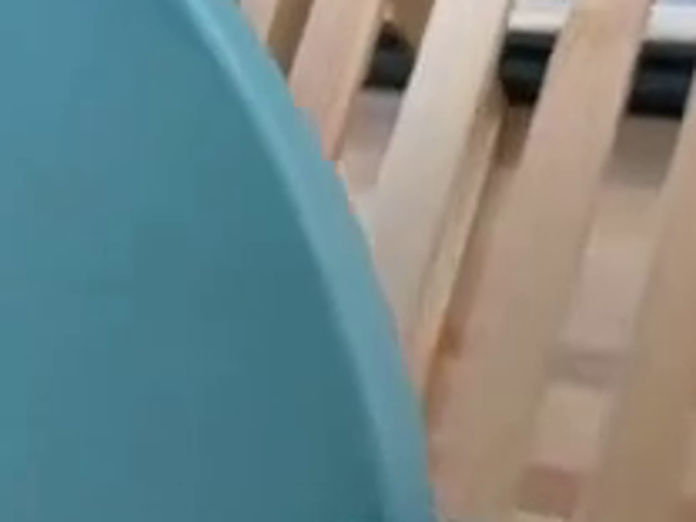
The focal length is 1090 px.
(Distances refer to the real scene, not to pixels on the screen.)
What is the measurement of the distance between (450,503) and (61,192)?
97 millimetres

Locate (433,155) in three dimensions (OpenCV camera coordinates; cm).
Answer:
(1.6, -2.0, 21.6)

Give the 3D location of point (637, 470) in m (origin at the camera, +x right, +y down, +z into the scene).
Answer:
(0.049, 0.035, 0.182)

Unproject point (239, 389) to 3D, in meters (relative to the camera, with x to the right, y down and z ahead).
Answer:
(-0.012, 0.014, 0.114)

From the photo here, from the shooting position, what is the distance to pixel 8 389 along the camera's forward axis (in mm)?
137

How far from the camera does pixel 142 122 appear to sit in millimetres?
116

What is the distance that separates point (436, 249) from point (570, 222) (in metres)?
0.027

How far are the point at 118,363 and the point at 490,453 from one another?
8.7cm

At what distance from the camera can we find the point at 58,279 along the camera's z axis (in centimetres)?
12.8

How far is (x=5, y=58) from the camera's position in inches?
4.97

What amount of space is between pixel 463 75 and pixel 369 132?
0.022m

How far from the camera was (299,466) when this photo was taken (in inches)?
4.34

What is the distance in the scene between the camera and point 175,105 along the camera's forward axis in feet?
0.369

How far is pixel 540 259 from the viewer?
20.1cm

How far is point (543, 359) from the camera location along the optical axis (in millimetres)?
194

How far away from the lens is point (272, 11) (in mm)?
242

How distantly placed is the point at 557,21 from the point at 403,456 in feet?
0.484
